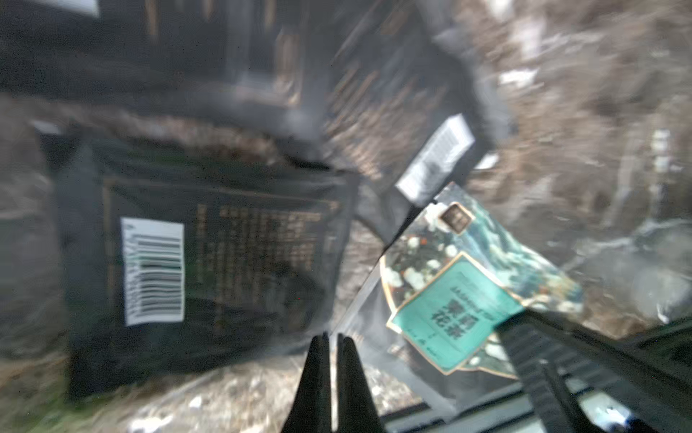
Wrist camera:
Going by depth from the camera, is the point at x=468, y=48 the nearer one relative to the point at x=598, y=75?
A: No
B: Yes
B: Yes
